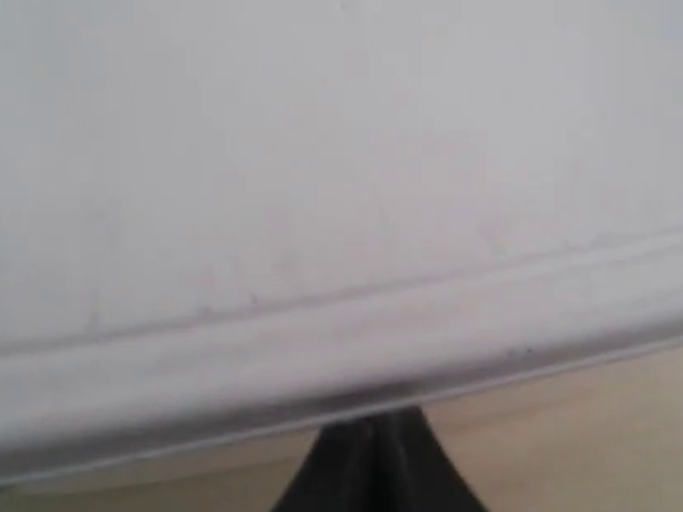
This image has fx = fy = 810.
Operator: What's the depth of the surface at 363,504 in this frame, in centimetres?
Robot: About 9.0 cm
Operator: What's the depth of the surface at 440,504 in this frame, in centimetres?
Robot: About 8.7 cm
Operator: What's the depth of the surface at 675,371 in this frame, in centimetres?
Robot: About 18.3 cm
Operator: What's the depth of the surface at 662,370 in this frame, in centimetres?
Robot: About 18.3 cm
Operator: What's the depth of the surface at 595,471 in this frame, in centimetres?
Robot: About 17.2 cm
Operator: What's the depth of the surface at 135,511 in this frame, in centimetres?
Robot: About 16.6 cm
